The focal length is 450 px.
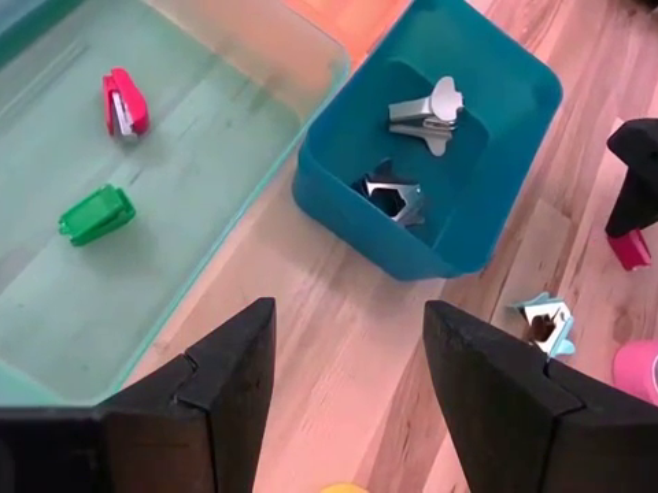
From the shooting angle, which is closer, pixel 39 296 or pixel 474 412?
pixel 474 412

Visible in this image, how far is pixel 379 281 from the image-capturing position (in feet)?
1.00

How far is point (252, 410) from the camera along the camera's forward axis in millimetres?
81

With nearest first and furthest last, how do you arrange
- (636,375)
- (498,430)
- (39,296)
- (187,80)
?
(498,430), (39,296), (187,80), (636,375)

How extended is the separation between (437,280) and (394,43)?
18.6 centimetres

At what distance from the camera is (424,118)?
0.33 meters

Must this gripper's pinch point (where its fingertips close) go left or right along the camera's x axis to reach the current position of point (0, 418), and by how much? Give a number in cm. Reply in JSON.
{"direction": "left", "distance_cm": 3.2}

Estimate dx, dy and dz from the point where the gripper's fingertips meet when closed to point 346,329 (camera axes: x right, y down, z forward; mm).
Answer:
(5, 34, 179)

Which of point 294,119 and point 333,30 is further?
point 333,30

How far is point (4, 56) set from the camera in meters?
0.26

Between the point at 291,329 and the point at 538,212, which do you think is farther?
the point at 538,212

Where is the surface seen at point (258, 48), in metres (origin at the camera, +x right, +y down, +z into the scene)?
(-0.053, -0.147, 0.327)

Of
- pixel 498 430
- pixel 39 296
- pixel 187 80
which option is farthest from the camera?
pixel 187 80

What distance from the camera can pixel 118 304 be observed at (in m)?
0.25

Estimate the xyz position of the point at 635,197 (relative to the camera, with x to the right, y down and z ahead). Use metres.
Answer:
(0.238, -0.038, 0.351)

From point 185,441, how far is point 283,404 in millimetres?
224

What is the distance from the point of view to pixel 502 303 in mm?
335

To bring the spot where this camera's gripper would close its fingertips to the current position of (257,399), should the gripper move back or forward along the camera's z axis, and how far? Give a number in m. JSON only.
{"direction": "back", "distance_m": 0.027}

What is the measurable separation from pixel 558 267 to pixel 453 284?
0.10m

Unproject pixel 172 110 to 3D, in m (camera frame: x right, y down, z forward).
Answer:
(-0.105, -0.091, 0.293)

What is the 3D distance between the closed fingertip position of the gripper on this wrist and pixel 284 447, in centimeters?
17.7

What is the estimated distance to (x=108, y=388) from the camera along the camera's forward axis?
0.23m

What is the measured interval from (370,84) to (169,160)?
0.17 m

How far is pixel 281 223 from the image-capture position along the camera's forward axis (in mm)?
295

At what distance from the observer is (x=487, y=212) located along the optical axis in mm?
298

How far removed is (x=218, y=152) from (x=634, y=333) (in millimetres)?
358

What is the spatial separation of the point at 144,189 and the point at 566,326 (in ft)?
1.01
